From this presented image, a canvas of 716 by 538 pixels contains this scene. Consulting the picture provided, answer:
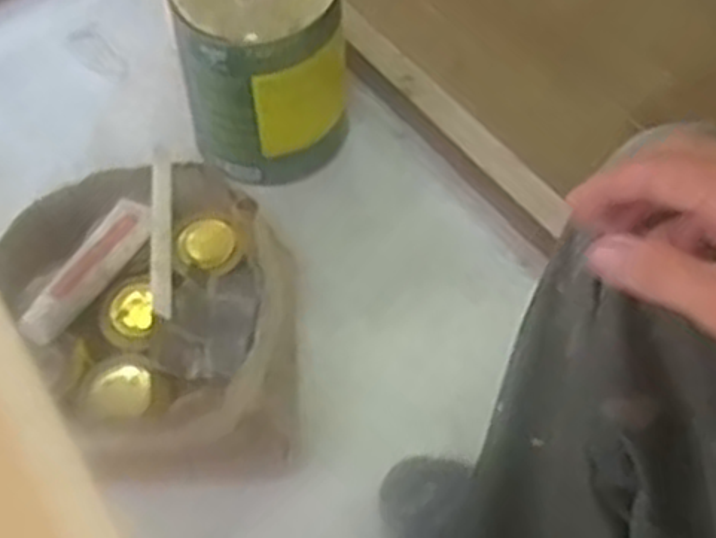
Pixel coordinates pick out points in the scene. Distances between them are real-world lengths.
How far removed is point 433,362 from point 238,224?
21.5 centimetres

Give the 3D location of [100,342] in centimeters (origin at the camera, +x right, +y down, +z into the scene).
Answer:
(-21.6, 6.1, 89.5)

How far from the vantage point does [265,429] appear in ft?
2.84

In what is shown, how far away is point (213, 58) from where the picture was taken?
0.97 meters

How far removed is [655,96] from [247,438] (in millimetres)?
1090

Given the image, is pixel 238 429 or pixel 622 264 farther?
pixel 238 429

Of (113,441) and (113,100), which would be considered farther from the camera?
(113,100)

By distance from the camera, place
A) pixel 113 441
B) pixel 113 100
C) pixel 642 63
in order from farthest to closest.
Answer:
pixel 642 63 > pixel 113 100 > pixel 113 441

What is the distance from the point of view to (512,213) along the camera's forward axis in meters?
1.07

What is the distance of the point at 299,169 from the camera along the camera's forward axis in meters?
1.12

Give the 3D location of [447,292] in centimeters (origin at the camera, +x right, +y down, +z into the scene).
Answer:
(8.3, 2.2, 101.3)

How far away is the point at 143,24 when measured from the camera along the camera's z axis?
1.24 metres

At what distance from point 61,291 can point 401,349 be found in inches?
11.97

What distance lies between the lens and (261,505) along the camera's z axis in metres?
0.95

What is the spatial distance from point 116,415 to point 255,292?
0.16m

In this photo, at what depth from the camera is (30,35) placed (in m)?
1.26

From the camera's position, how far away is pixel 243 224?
3.094 feet

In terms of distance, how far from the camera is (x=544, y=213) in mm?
1047

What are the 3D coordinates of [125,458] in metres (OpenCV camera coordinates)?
(-0.186, 0.151, 0.856)

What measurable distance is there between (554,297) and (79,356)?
0.45 m

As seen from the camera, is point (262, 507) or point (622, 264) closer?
point (622, 264)

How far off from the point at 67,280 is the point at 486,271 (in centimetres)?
39.1

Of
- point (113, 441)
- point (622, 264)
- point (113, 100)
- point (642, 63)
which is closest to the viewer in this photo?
point (622, 264)
